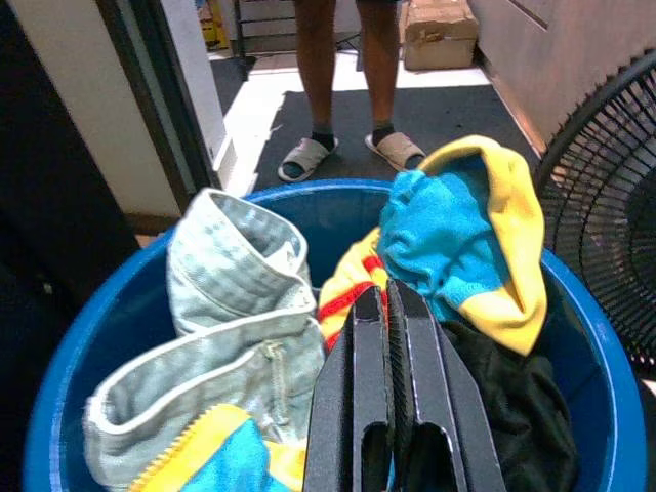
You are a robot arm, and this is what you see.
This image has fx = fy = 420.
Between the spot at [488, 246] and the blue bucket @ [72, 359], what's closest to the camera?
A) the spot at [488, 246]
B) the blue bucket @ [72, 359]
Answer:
B)
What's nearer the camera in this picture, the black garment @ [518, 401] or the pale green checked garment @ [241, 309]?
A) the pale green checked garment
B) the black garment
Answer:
B)
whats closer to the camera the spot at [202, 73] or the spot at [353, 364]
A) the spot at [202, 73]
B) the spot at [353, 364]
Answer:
B)
